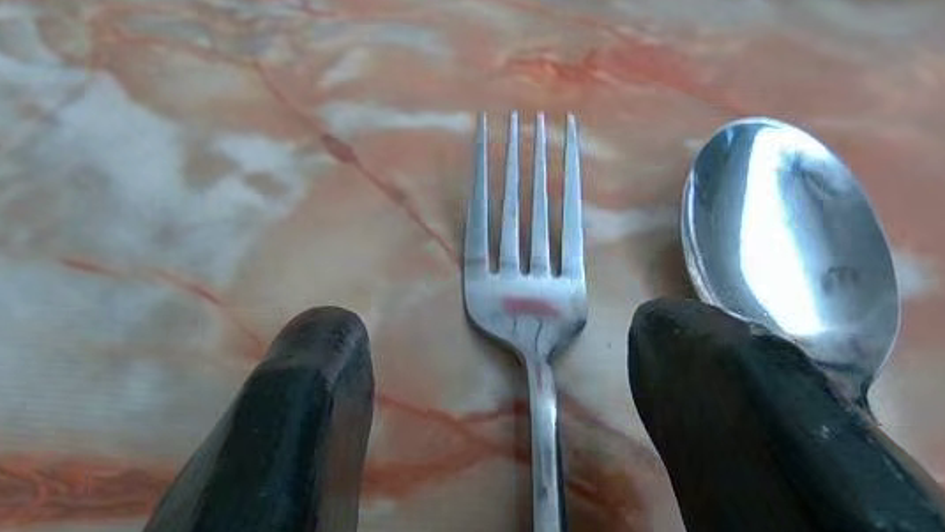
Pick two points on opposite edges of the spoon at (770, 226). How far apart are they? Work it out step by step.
True size ≈ 4.4 cm
Edges: (689, 173), (900, 311)
Size in pixels = √((900 - 689)² + (311 - 173)²) = 252 px
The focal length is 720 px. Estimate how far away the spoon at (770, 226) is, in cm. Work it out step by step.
Depth = focal length · true size / size in pixels = 720 · 4.4 / 252 = 12.6 cm
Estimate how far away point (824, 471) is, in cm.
6.1
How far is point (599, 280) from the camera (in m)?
0.14
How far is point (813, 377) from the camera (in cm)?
7.0
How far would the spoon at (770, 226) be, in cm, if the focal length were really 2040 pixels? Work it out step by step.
Depth = focal length · true size / size in pixels = 2040 · 4.4 / 252 = 35.6 cm
